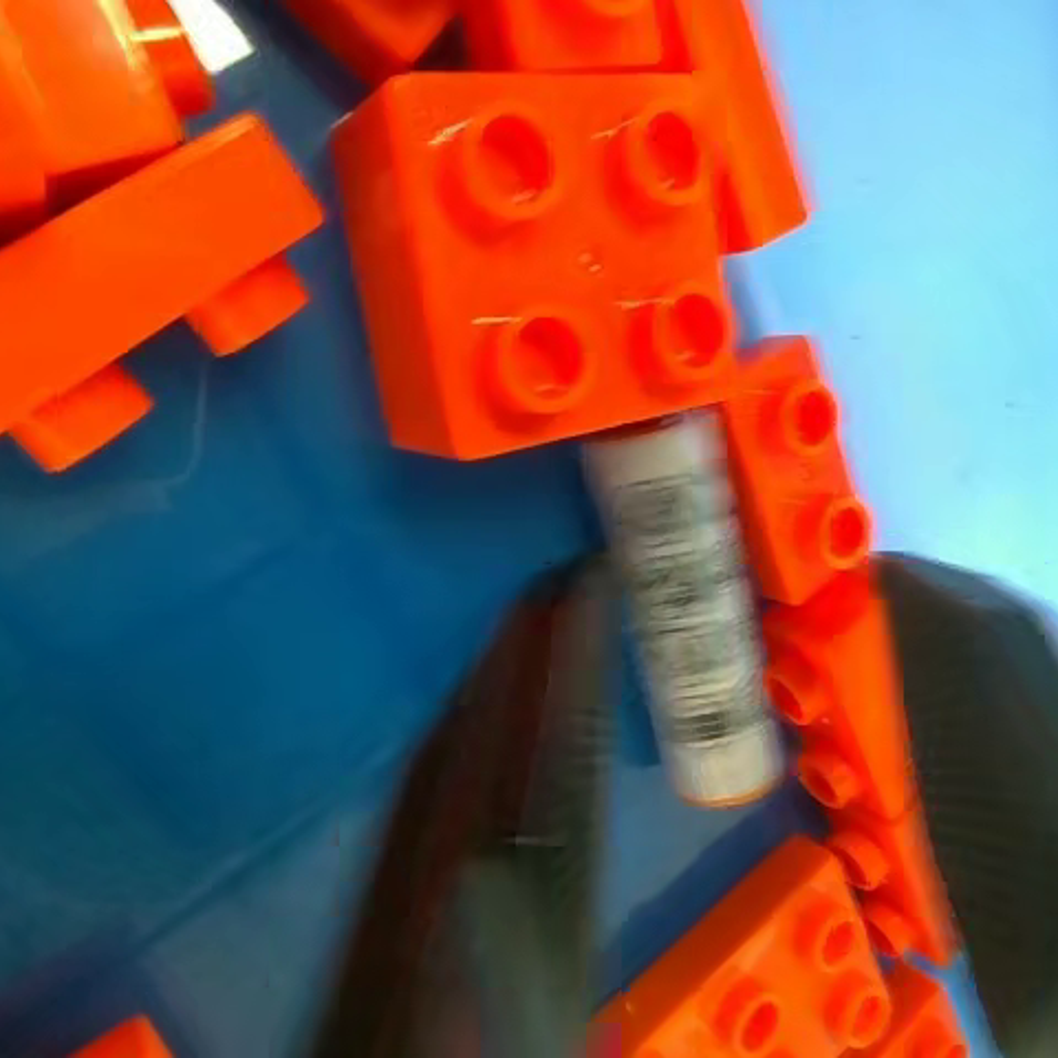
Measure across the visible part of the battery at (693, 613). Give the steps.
True size ≈ 1.5 cm
Edges: (636, 626), (753, 600)
Size in pixels = √((753 − 636)² + (626 − 600)²) = 120 px
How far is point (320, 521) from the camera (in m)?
0.09
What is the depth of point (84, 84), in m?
0.06
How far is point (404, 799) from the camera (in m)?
0.06
